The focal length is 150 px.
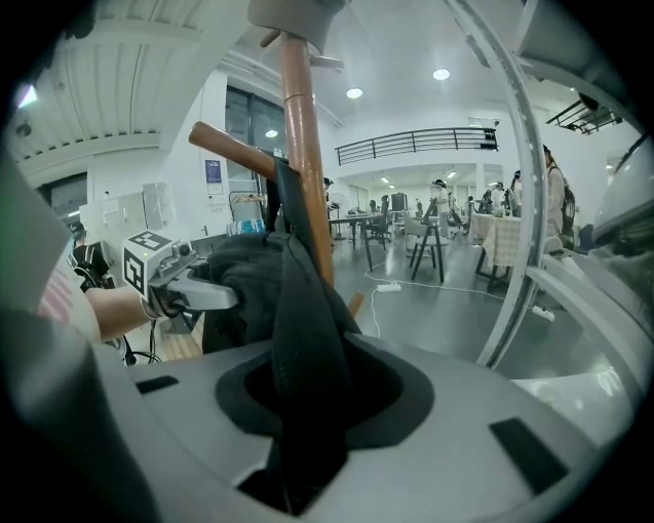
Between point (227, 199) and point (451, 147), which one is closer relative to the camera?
point (227, 199)

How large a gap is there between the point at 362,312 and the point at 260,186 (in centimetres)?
370.0

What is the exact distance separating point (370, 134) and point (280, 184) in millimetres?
6220

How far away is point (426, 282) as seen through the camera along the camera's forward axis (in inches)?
61.91

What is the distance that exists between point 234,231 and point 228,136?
8.093 feet

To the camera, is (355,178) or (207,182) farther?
(355,178)

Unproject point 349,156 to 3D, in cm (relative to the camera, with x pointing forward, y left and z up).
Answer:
(503.1, -84.2, 388.4)

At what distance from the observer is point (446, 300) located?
121.1cm

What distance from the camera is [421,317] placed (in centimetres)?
108.7

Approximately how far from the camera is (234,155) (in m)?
0.089

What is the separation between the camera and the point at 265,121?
317.6 cm

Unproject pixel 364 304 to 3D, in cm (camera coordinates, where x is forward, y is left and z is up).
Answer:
(138.8, -35.2, -39.5)

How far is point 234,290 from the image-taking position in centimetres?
13.4

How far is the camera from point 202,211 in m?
2.177

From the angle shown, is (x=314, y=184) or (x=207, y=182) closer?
(x=314, y=184)

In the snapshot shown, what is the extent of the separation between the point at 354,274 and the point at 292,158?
1.994 m

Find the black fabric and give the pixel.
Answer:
(296, 336)

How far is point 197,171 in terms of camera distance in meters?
1.978
